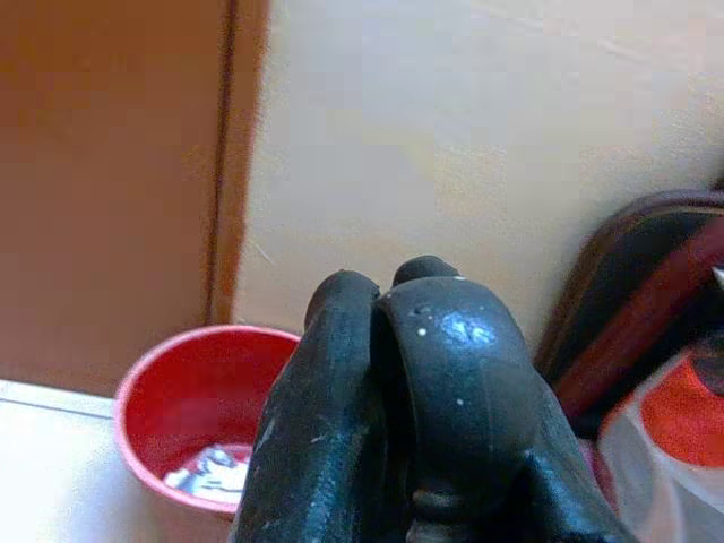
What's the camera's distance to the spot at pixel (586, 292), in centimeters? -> 54.4 centimeters
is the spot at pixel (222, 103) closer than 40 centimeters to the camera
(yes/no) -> No
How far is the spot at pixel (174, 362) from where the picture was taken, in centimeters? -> 60.5 centimeters
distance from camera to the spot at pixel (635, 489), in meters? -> 0.465 meters
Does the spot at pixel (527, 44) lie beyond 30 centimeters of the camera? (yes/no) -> Yes
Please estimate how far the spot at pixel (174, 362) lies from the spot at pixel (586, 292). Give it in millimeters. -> 532 millimeters
